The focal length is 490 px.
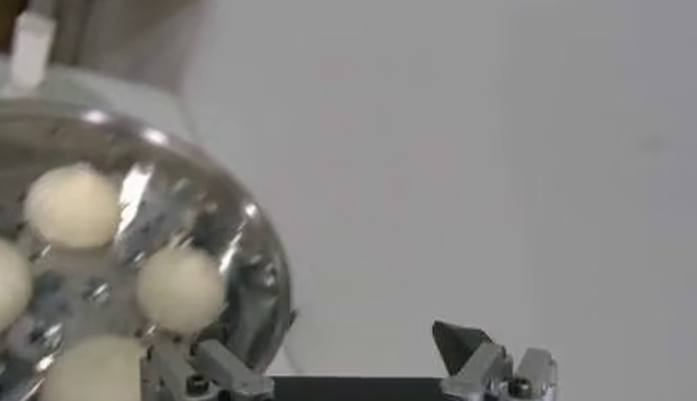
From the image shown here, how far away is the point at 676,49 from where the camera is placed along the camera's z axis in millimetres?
341

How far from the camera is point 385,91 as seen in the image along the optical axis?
567 mm

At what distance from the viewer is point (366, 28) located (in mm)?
600

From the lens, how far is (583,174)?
385 mm

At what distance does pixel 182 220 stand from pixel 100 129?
0.10 meters

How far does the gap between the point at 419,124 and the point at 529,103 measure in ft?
0.41

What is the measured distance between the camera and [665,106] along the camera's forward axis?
13.53 inches

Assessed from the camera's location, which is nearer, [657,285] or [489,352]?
[489,352]

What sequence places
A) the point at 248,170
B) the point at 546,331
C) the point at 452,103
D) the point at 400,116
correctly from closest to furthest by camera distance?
the point at 546,331, the point at 452,103, the point at 400,116, the point at 248,170

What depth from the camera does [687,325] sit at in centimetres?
32.5

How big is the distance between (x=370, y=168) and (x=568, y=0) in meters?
0.26

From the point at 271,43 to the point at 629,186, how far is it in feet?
1.94

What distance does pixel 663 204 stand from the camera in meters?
0.34

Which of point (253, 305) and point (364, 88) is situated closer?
point (253, 305)

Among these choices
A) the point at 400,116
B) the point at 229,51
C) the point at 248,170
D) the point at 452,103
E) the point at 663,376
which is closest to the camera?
the point at 663,376

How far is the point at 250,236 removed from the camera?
393 mm

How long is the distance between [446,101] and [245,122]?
44.0cm

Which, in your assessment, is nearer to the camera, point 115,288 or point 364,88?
point 115,288

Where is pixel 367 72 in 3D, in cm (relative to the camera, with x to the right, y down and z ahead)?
(2.2, -15.4, 59.3)

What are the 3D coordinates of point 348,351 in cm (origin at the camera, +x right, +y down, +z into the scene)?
(-0.1, 18.3, 58.6)

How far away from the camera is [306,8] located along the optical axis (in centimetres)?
71.1

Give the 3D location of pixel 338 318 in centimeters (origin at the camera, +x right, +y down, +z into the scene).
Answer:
(-1.4, 14.8, 60.7)

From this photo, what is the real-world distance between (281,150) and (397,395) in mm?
618
